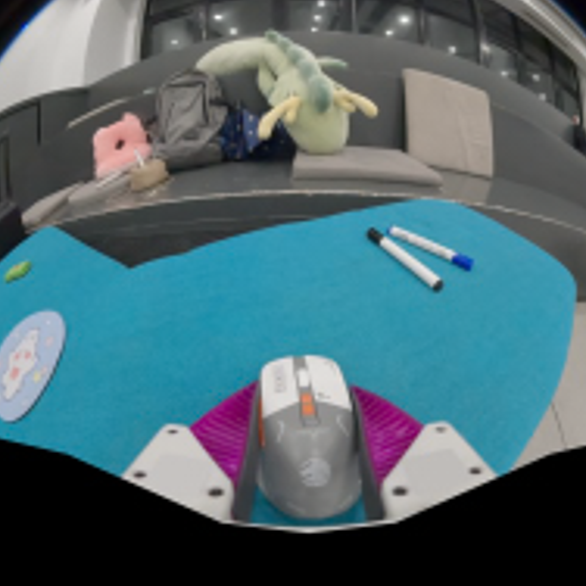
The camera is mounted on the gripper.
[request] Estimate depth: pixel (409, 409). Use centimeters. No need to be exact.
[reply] 18 centimeters
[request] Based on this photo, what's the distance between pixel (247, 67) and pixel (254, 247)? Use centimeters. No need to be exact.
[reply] 98 centimeters
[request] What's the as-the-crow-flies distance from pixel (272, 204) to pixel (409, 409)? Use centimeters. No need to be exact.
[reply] 56 centimeters
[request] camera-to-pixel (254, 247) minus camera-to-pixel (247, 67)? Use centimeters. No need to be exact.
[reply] -43 centimeters
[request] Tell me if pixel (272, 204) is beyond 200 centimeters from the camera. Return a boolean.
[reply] false
